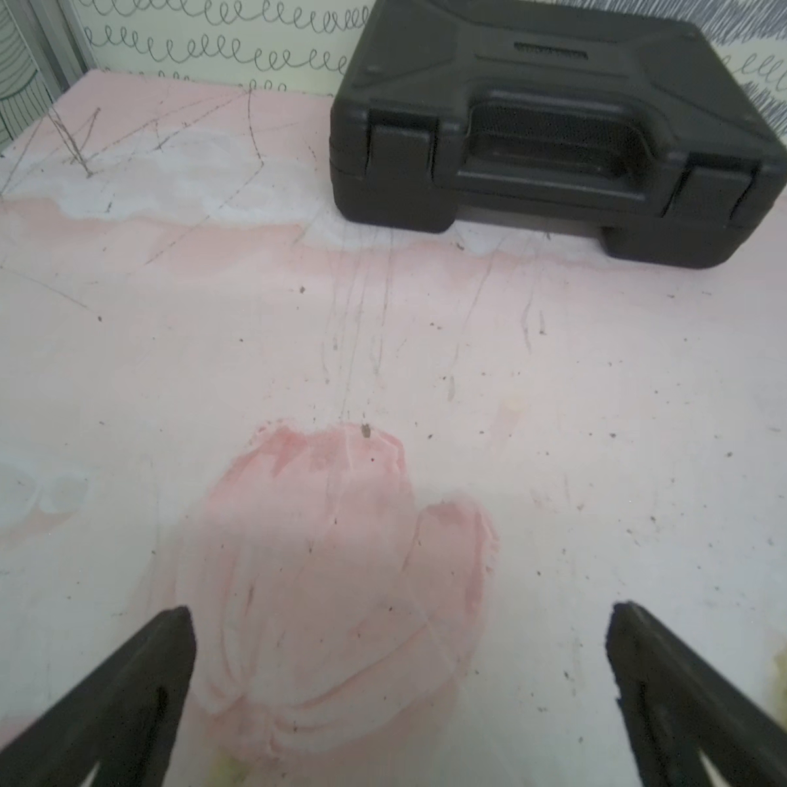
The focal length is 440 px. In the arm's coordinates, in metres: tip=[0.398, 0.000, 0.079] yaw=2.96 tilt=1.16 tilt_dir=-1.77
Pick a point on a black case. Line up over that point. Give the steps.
Black case: pixel (507, 105)
Spot straight below the gripper: (395, 678)
Gap right in the picture: about 0.056 m
Gap up in the picture: about 0.237 m
Picture right, in the arm's axes = (cos(yaw), sin(yaw)) = (cos(2.96), sin(2.96)) = (-0.984, 0.181)
Picture up, in the arm's axes = (-sin(yaw), cos(yaw)) = (-0.181, -0.984)
Move = gap right * picture right + gap up * picture up = 0.056 * (-0.984, 0.181) + 0.237 * (-0.181, -0.984) = (-0.098, -0.223) m
New position = tip + move = (0.398, 0.000) + (-0.098, -0.223) = (0.300, -0.223) m
Distance to move = sqrt((-0.098)^2 + (-0.223)^2) = 0.244 m
Lined up already (within 0.02 m)? 0.244 >= 0.02, so no
